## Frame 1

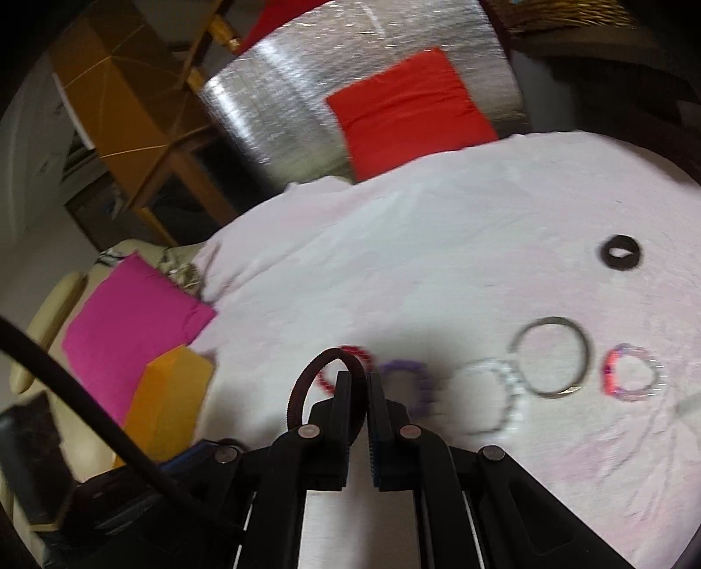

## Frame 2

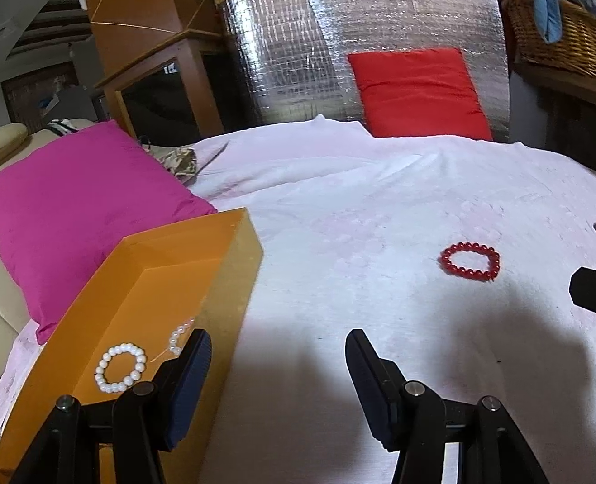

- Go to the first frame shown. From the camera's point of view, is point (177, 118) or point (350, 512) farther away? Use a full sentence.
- Between point (350, 512) and point (177, 118), the greater distance from the camera belongs to point (177, 118).
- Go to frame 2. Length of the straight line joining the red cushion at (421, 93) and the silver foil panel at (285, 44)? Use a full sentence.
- distance from the red cushion at (421, 93) to the silver foil panel at (285, 44) is roughly 49.0 cm
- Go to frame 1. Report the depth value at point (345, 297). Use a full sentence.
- Looking through the camera, point (345, 297) is about 31.3 cm away.
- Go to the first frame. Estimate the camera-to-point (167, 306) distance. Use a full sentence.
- Point (167, 306) sits 50.4 cm from the camera.
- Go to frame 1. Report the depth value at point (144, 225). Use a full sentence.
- The z-distance from the camera to point (144, 225) is 86.9 cm.
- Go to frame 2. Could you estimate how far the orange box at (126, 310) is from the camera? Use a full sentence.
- The orange box at (126, 310) is at a depth of 29.7 cm.
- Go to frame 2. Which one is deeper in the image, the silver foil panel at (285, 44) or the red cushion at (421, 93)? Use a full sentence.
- For the red cushion at (421, 93) versus the silver foil panel at (285, 44), the deeper object is the silver foil panel.
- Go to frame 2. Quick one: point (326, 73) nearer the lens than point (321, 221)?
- no
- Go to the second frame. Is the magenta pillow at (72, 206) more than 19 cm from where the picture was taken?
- yes
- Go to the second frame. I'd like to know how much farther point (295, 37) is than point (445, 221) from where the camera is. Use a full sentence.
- Subtracting the depth of point (445, 221) from that of point (295, 37) gives 47.3 cm.
